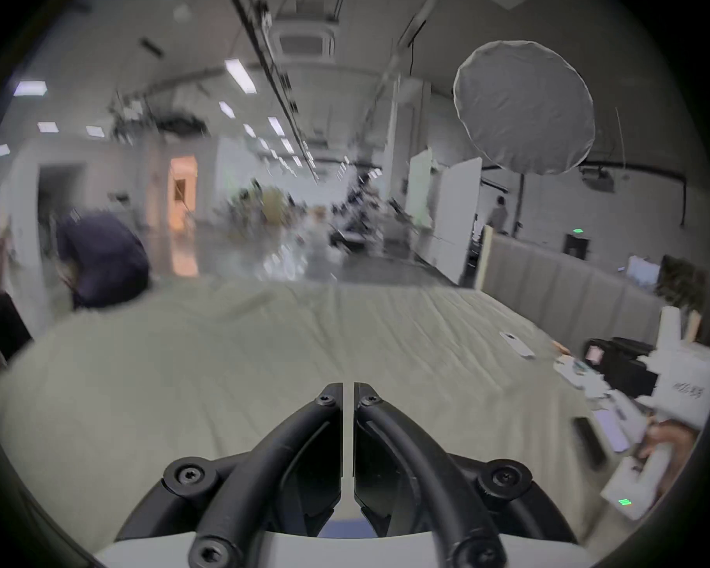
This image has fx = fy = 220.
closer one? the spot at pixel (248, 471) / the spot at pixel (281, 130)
The spot at pixel (248, 471).
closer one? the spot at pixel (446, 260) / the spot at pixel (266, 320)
The spot at pixel (266, 320).
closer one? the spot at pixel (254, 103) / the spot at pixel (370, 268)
The spot at pixel (370, 268).
